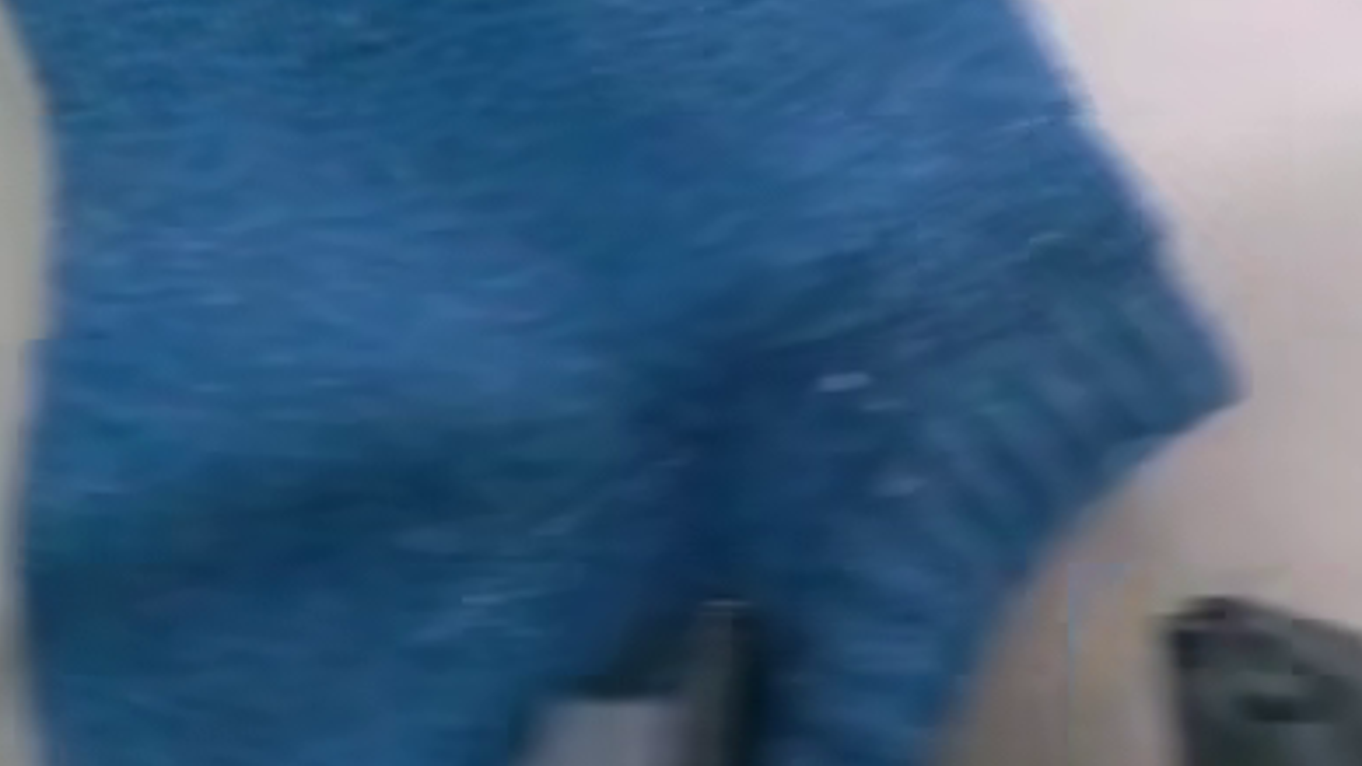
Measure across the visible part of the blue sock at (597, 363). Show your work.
Physical size: about 8.2 cm
Edges: (31, 440), (1166, 286)
Size in pixels = sqrt((1166 - 31)^2 + (440 - 286)^2) = 1145 px
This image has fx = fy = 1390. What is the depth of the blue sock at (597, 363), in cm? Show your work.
Depth = focal length * physical size / size in pixels = 1390 * 8.2 / 1145 = 10.0 cm
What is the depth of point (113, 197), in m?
0.102
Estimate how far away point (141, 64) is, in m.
0.107
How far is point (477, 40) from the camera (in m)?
0.107
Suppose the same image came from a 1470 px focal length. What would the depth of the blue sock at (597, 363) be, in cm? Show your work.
Depth = focal length * physical size / size in pixels = 1470 * 8.2 / 1145 = 10.5 cm
